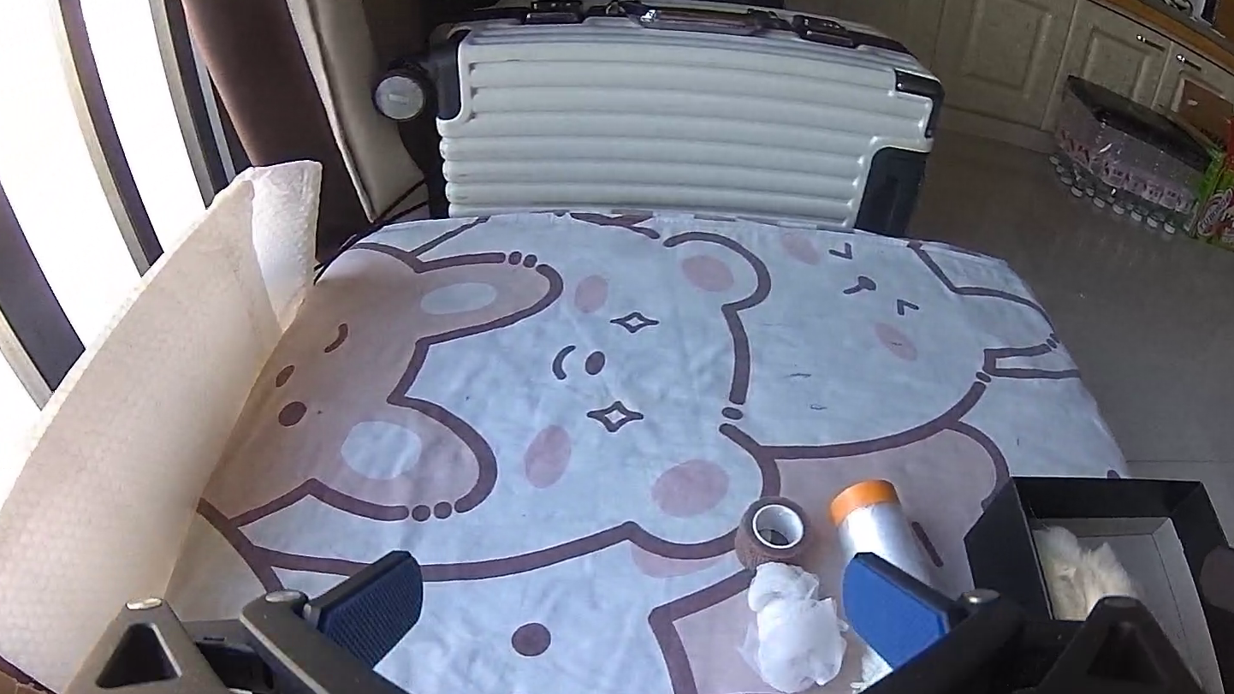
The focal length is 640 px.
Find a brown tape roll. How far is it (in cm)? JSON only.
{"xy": [774, 531], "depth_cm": 37.4}
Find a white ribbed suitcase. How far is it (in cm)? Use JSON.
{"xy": [698, 106], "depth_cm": 53.5}
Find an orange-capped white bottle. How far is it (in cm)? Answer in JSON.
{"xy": [869, 516], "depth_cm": 35.2}
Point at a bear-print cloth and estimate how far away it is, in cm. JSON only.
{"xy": [555, 407], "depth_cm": 45.1}
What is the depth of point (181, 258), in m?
0.361
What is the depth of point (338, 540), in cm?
37.5
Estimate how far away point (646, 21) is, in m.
0.516
